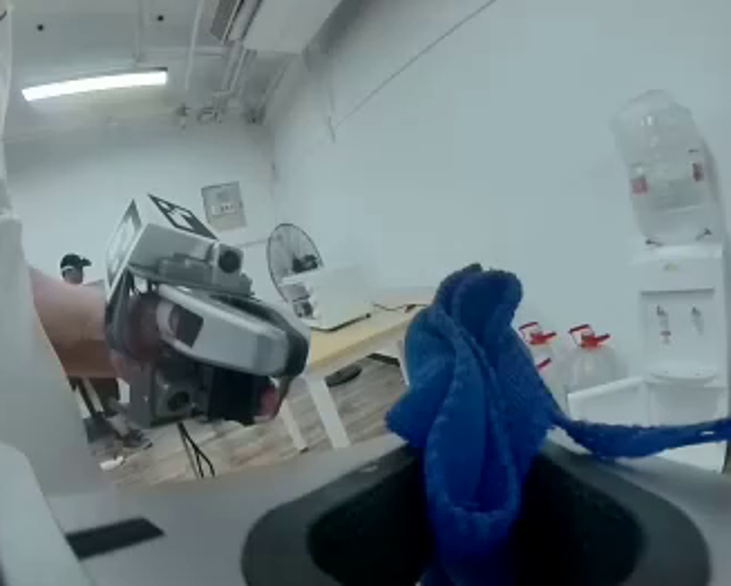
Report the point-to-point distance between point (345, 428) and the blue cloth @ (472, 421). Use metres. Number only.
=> 2.32
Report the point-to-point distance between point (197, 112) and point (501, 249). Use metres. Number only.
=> 4.17
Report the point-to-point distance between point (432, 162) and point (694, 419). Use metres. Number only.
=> 1.83
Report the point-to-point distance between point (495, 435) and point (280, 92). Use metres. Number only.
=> 4.51
